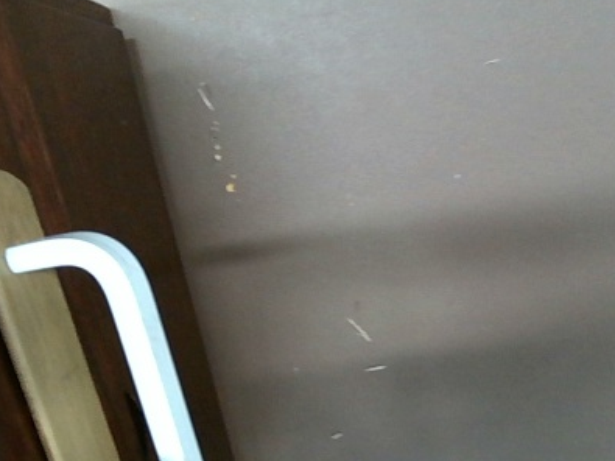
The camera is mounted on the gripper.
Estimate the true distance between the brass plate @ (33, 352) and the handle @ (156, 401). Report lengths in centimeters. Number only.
4
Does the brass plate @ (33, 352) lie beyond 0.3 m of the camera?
No.
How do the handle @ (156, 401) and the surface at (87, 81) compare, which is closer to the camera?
handle @ (156, 401)
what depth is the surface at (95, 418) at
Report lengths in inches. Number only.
7
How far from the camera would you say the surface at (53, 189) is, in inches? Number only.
8
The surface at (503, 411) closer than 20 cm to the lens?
No.
